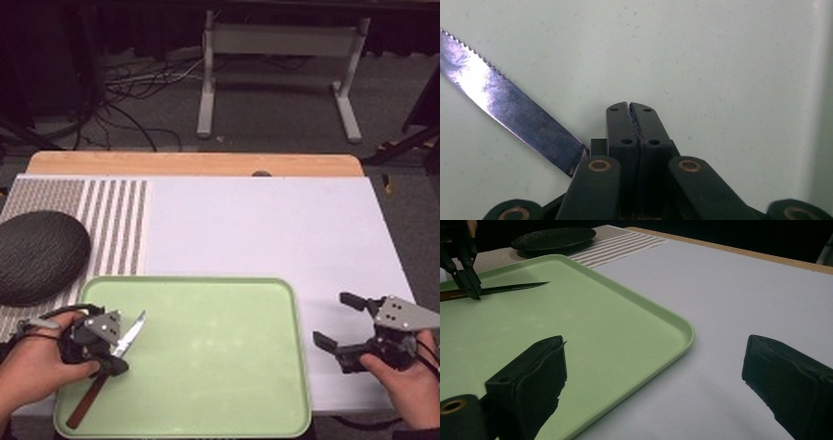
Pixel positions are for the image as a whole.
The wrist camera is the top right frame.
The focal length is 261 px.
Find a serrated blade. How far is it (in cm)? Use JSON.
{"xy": [493, 92], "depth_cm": 10.5}
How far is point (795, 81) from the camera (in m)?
0.13
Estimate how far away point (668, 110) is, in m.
0.12
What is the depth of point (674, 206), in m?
0.07
